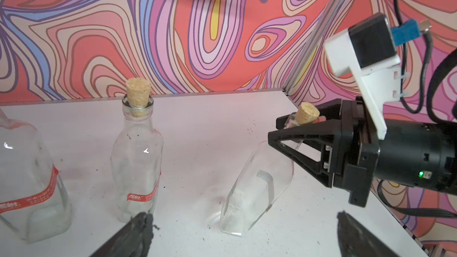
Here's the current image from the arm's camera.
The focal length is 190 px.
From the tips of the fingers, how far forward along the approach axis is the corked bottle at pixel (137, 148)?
Approximately 5 in.
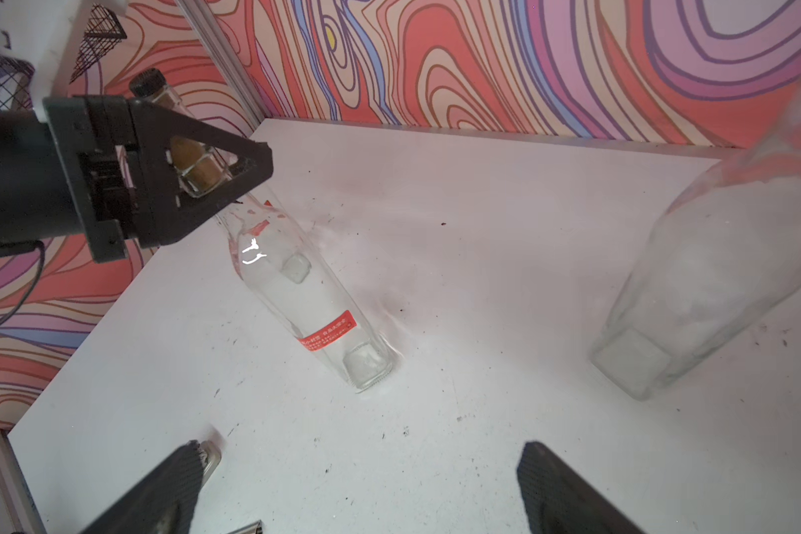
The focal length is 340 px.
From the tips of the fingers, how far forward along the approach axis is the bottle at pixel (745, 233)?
Approximately 3 in.
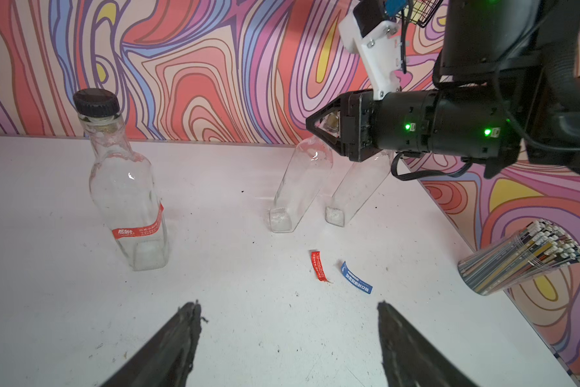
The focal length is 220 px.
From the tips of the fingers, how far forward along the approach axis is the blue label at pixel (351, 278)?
Approximately 10 in.
